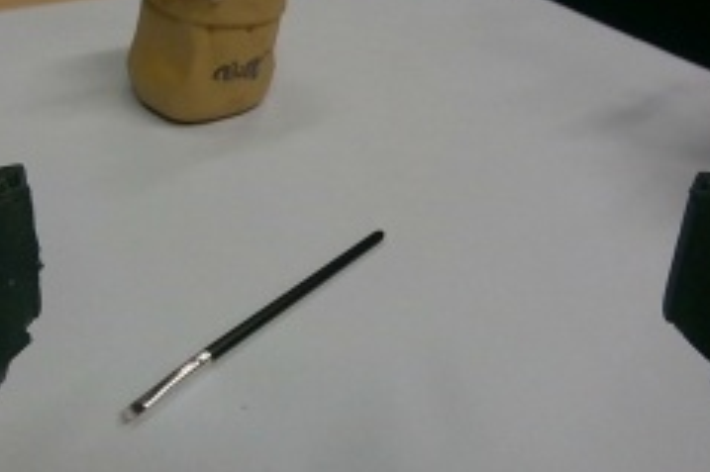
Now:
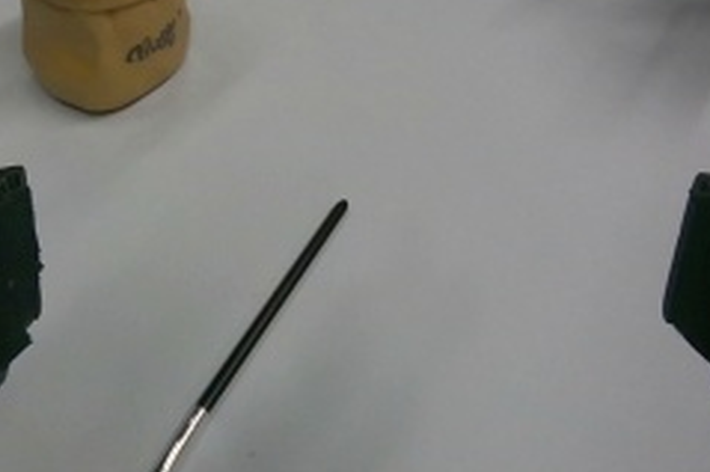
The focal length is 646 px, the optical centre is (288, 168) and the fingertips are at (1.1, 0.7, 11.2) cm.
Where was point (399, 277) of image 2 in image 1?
[420, 300]
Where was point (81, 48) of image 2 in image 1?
[178, 54]
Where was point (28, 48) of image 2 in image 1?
[132, 59]
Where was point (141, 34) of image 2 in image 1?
[231, 56]
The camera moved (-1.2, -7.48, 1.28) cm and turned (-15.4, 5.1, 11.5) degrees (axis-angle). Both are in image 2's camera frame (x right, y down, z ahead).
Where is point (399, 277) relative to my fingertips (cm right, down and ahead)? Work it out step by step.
Match in image 1: (420, 300)
Lens distortion: small
Corrected for the turn = (420, 300) rotated by (15.4, -5.1, -11.5) degrees = (365, 103)
Disparity in y = 103 - 277 = -174 px
Pixels from centre = 103 - 168 = -65 px
Depth = (focal length · move down - pixels from centre · move ahead) / disparity = (646 · (-7.48) - (-65) · 1.28) / (-174) = (-4832.08 - (-83.2)) / (-174) = -4748.88 / (-174) = 27.3 cm
Right of the camera = (x - centre x) · depth / focal length = (399 - 288) · 27.3 / 646 = 4.7 cm
Down from the camera = (y - centre y) · depth / focal length = (277 - 168) · 27.3 / 646 = 4.6 cm
Offset = (right, down, depth) - fingertips = (4.7, 4.6, 27.3) - (1.1, 0.7, 11.2) = (3.6, 3.9, 16.1) cm
If I closed now, would that point be between the fingertips? no
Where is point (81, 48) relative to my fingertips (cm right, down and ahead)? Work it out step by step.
Match in image 1: (178, 54)
Lens distortion: small
Corrected for the turn = (178, 54) rotated by (15.4, -5.1, -11.5) degrees = (64, -108)
Disparity in y = -108 - 48 = -156 px
Pixels from centre = -108 - 168 = -276 px
Depth = (focal length · move down - pixels from centre · move ahead) / disparity = (646 · (-7.48) - (-276) · 1.28) / (-156) = (-4832.08 - (-353.28)) / (-156) = -4478.8 / (-156) = 28.7 cm
Right of the camera = (x - centre x) · depth / focal length = (81 - 288) · 28.7 / 646 = -9.2 cm
Down from the camera = (y - centre y) · depth / focal length = (48 - 168) · 28.7 / 646 = -5.3 cm
Offset = (right, down, depth) - fingertips = (-9.2, -5.3, 28.7) - (1.1, 0.7, 11.2) = (-10.3, -6.0, 17.5) cm
If I closed now, would that point be between the fingertips? no
